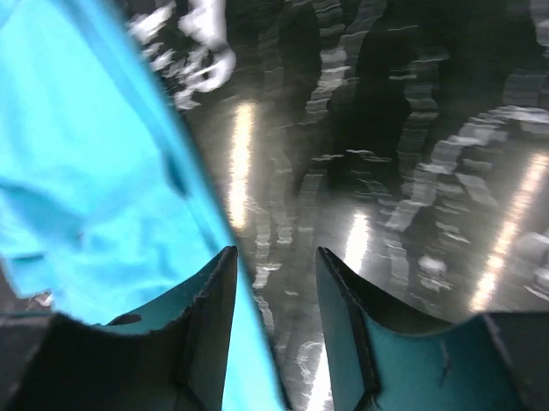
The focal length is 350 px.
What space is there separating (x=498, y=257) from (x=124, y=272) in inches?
8.19

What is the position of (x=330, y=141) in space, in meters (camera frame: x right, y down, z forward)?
(0.028, -0.031, 0.169)

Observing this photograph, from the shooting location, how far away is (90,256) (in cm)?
20.4

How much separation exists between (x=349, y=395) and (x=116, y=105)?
170mm

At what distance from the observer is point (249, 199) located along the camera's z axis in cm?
19.3

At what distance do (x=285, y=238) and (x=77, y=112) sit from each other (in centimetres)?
13.3

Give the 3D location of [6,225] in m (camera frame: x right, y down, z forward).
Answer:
(-0.176, 0.013, 0.225)

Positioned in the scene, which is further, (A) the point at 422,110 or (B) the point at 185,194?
(B) the point at 185,194

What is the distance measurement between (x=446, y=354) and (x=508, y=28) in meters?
0.15

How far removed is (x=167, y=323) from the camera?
2.63 inches

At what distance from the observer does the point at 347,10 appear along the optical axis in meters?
0.14

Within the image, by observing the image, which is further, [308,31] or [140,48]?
[140,48]

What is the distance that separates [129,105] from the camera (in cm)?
17.7

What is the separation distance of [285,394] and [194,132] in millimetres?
195

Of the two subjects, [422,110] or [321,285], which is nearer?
[321,285]

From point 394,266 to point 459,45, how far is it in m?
0.11

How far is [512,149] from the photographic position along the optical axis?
14.9 centimetres

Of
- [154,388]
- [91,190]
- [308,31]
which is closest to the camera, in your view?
[154,388]

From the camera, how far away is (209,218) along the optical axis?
193 millimetres

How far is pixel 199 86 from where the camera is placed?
0.17m

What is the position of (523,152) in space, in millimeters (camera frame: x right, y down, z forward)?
(110, -23, 148)

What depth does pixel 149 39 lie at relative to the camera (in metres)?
0.17

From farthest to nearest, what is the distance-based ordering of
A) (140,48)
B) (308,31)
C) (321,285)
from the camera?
(140,48), (308,31), (321,285)
